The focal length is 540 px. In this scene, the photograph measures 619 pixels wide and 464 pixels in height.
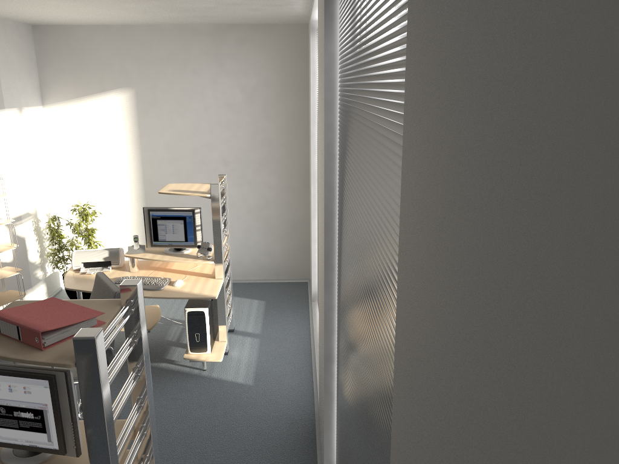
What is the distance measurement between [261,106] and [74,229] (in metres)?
2.56

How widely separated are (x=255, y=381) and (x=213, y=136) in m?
2.99

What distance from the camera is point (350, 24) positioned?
6.38 feet

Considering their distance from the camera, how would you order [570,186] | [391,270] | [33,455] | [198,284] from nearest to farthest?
[570,186] → [391,270] → [33,455] → [198,284]

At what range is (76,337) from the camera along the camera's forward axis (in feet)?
5.64

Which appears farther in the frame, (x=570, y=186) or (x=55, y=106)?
(x=55, y=106)

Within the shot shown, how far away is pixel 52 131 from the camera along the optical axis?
610 cm

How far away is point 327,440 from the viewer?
308 cm

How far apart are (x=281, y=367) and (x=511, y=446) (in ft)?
14.6

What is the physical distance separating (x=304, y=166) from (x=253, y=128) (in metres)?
0.72

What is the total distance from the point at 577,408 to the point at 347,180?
6.23ft

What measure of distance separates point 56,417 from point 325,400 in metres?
1.44

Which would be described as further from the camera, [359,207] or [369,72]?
[359,207]

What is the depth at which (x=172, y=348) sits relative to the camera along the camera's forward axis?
195 inches

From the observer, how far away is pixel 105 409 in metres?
1.80

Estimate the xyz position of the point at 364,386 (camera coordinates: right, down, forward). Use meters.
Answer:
(0.17, 0.47, 1.64)

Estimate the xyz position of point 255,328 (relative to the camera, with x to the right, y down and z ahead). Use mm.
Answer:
(-541, 964, 5360)

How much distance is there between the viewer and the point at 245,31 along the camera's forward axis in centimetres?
587

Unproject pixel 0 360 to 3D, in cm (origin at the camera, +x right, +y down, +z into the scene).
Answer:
(-274, 114, 475)

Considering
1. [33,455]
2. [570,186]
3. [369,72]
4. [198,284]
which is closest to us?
[570,186]

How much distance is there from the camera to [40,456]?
216cm

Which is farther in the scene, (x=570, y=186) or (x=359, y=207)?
(x=359, y=207)

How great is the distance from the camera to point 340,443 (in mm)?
2740
